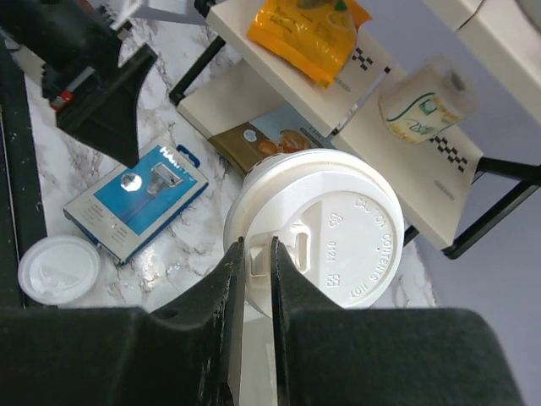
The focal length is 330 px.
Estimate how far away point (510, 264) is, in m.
0.618
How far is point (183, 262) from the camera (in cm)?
53.3
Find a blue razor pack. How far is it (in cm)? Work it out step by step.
Position in the image: (122, 211)
Edges: (90, 238), (190, 153)
Size in the image = sqrt((190 - 90)^2 + (238 - 153)^2) = 131 px
Physical size ≈ 21.0 cm
Depth = focal length * physical size / size in the image = 330 * 21.0 / 131 = 52.9 cm
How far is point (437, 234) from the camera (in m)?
0.470
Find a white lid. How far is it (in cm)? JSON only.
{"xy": [59, 268], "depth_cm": 44.0}
